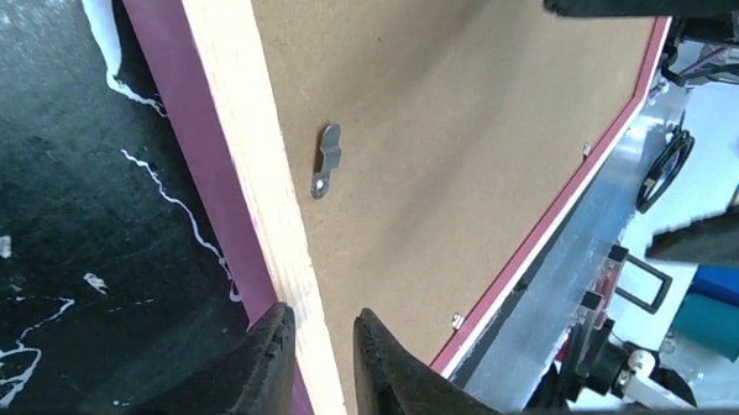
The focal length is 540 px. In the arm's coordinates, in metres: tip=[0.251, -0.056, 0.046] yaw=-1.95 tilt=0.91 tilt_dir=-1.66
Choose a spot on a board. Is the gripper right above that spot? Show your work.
Board: at (399, 42)
Going straight down, the gripper lands at: (295, 299)
Error right in the picture ≈ 0.069 m
Error up in the picture ≈ 0.053 m
Picture right, in the arm's axes = (cos(yaw), sin(yaw)) = (cos(-1.95), sin(-1.95)) = (-0.370, -0.929)
Picture up, in the arm's axes = (-sin(yaw), cos(yaw)) = (0.929, -0.370)
Move = error right × picture right + error up × picture up = 0.069 × (-0.370, -0.929) + 0.053 × (0.929, -0.370) = (0.024, -0.084) m
Goal = tip + move = (0.251, -0.056) + (0.024, -0.084) = (0.275, -0.140) m
Length of the move = √(0.024² + (-0.084)²) = 0.087 m
Lined up (within 0.02 m)? 0.087 ≥ 0.02, so no
